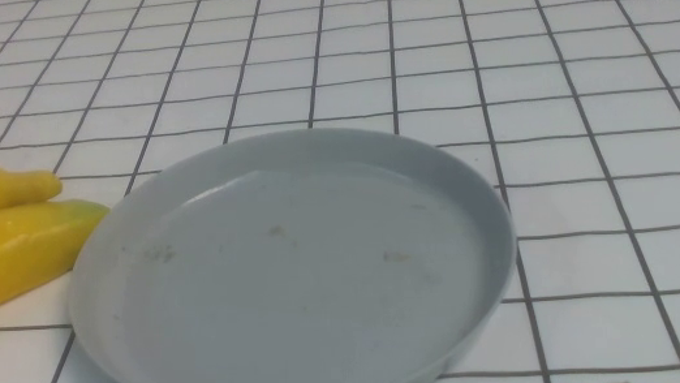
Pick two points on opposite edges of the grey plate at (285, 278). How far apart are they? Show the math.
Physical span ≈ 18.3 cm
Opposite edges: (69, 305), (515, 256)
Span in pixels = √((515 − 69)² + (305 − 256)²) = 449 px
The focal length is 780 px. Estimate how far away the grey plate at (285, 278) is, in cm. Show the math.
Distance = focal length × physical span ÷ span in pixels = 780 × 18.3 ÷ 449 = 31.8 cm
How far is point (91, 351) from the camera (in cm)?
30.6
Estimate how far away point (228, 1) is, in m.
0.57
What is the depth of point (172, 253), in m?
0.36
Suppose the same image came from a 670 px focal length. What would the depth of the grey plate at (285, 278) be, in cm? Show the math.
Distance = focal length × physical span ÷ span in pixels = 670 × 18.3 ÷ 449 = 27.3 cm
